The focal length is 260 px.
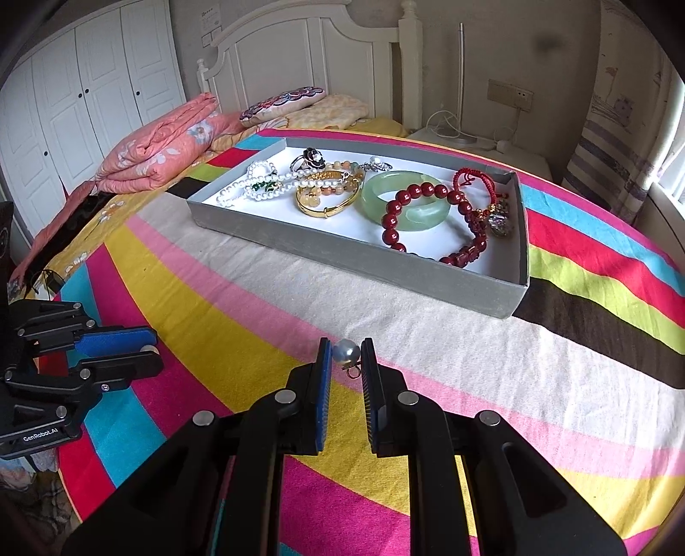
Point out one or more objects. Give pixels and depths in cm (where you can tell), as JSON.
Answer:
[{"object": "pearl necklace", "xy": [257, 188]}, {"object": "grey tray", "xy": [343, 257], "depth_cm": 17.1}, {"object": "gold bangle", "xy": [330, 205]}, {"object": "red bead bracelet", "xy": [428, 193]}, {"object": "jade bangle", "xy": [385, 193]}, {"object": "white headboard", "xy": [300, 47]}]

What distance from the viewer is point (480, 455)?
0.055 metres

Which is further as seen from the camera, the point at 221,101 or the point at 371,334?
the point at 221,101

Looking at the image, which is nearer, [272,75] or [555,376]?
[555,376]

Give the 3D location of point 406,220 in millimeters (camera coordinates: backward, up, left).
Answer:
(-193, 47, -47)

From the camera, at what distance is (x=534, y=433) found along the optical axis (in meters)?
0.095

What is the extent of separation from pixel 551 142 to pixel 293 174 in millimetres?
1009

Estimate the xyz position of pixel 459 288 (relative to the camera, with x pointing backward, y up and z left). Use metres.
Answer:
(-0.142, -0.004, -0.066)

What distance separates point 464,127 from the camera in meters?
0.834

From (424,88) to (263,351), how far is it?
110.5cm

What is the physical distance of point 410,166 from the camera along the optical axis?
26.6 cm

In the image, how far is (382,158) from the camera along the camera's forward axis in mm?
277

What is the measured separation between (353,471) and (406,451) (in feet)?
0.169

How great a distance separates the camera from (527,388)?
0.112 meters

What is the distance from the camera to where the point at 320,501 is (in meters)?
0.089

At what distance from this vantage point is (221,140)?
36.71 inches

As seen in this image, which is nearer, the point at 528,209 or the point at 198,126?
the point at 528,209

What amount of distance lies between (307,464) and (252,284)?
0.414 ft
